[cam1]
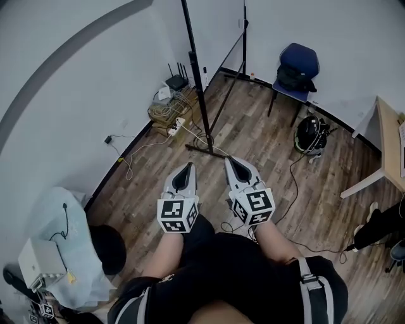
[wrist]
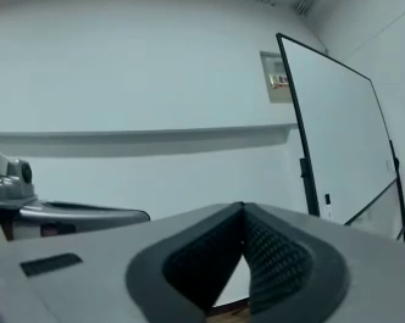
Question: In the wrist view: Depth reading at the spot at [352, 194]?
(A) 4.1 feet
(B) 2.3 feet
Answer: B

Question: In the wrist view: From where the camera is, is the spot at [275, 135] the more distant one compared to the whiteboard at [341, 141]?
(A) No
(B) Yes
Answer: B

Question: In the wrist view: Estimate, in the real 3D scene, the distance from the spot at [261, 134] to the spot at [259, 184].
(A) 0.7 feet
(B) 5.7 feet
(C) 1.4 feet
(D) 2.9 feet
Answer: C

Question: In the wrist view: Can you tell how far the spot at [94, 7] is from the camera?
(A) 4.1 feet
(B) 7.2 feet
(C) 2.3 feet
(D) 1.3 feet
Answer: A

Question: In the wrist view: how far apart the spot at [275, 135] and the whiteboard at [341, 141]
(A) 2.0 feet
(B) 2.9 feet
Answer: B

